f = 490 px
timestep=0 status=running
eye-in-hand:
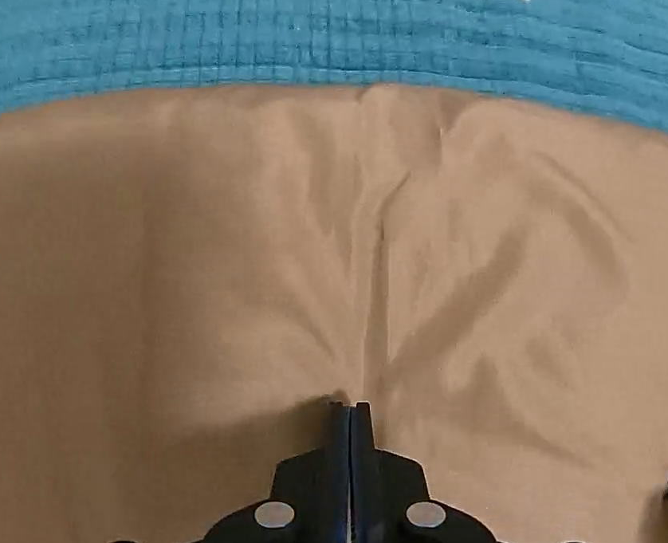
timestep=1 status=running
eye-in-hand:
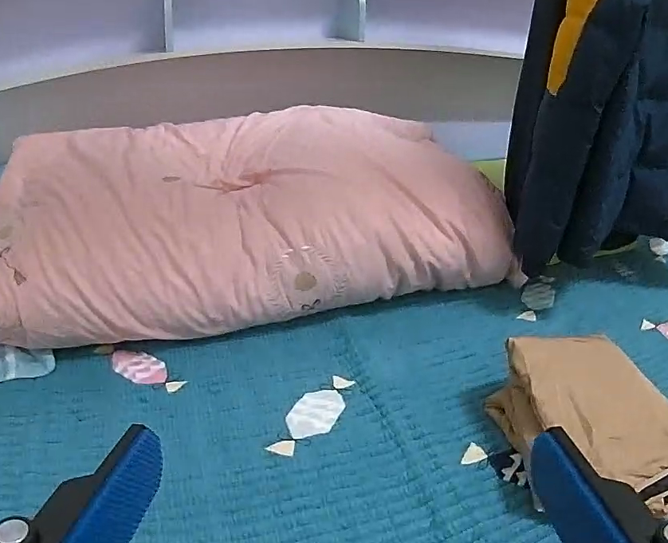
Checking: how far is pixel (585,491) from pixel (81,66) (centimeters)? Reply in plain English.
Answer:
My estimate is 113.7 cm.
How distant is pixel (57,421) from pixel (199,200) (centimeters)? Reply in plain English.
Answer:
roughly 39.3 cm
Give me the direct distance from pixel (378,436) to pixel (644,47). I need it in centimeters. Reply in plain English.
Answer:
Close to 70.9 cm.
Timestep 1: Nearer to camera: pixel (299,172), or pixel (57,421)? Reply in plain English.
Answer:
Pixel (57,421), I think.
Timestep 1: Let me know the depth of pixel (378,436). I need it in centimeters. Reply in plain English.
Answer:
I'd say 60.2 cm.
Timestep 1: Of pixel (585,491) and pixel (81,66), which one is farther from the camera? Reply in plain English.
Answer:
Pixel (81,66), I'd say.
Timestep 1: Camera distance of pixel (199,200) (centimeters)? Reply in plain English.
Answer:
That's 73.4 cm.
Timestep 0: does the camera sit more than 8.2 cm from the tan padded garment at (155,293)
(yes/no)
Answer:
yes
